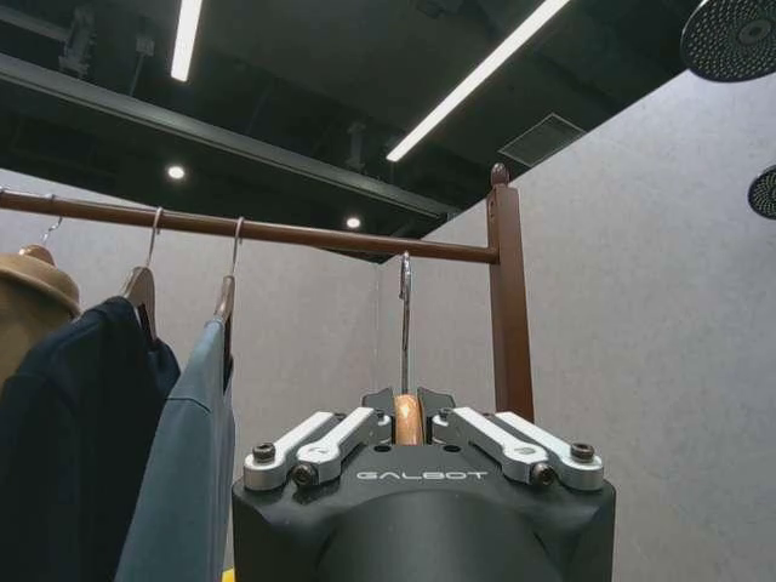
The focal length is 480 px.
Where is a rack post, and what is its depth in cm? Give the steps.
Pixel: (507, 275)
Edges: (491, 293), (525, 291)
Apparent size = sqrt((525 - 491)^2 + (293 - 291)^2) = 34 px
Physical size ≈ 4.5 cm
Depth = focal length * physical size / apparent size = 480 * 4.5 / 34 = 63.5 cm
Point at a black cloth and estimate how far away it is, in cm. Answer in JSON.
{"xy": [81, 403], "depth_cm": 34.2}
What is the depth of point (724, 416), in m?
1.05
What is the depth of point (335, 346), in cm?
248.2
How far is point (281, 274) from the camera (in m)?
2.47
